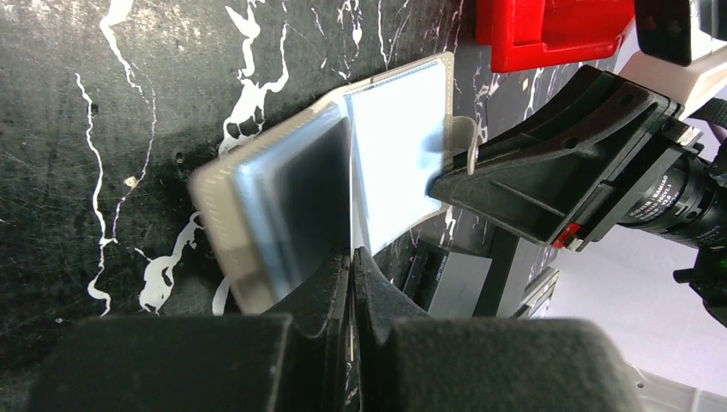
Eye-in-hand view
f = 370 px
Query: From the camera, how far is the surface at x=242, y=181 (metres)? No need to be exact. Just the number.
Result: 0.12
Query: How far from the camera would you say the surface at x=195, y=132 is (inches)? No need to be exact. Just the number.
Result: 5
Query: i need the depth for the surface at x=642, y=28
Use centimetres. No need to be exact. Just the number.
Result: 21
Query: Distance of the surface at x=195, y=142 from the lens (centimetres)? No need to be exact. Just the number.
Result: 12
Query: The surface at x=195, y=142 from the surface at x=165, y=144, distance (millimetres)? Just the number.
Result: 10
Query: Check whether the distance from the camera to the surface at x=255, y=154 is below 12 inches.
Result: yes
